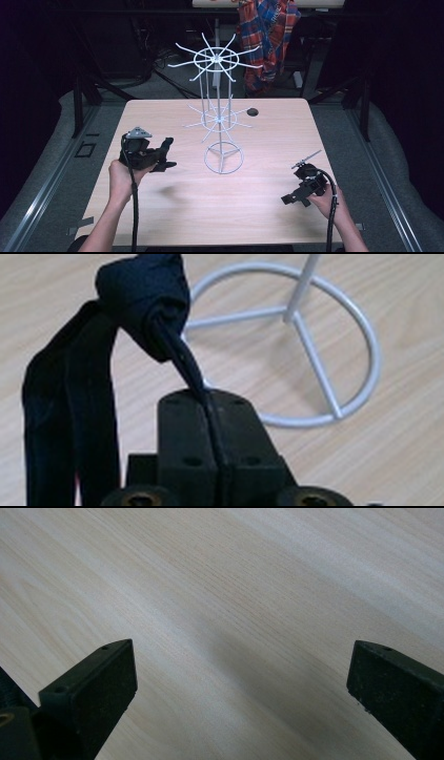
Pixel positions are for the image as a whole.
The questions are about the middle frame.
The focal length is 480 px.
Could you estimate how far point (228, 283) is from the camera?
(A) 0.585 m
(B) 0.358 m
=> B
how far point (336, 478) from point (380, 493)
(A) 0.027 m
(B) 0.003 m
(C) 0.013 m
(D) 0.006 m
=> A
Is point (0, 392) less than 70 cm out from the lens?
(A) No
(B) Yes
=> B
